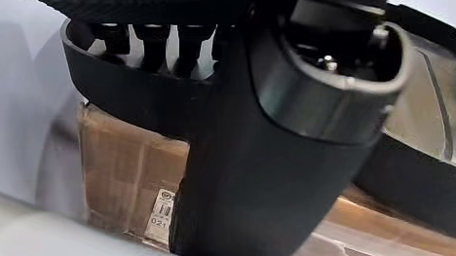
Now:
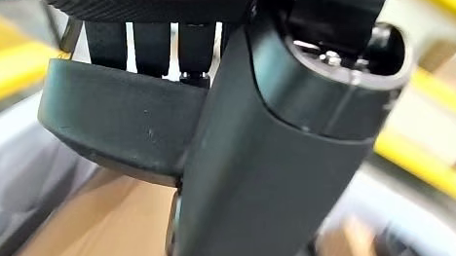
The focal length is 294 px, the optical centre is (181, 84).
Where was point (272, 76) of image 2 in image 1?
moved
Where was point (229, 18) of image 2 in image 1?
on the gripper
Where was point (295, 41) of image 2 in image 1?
moved
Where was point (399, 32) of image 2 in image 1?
on the gripper
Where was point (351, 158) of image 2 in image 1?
on the gripper
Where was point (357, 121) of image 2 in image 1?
on the gripper
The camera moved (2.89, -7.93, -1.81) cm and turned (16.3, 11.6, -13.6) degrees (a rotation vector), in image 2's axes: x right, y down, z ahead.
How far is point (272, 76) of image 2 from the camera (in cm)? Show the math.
Match in image 1: it moved, so can't triangulate
Depth by eye ≈ 6.4 cm
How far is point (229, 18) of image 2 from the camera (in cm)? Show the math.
Match in image 1: it moves with the camera, so can't triangulate
Depth by eye ≈ 8.3 cm
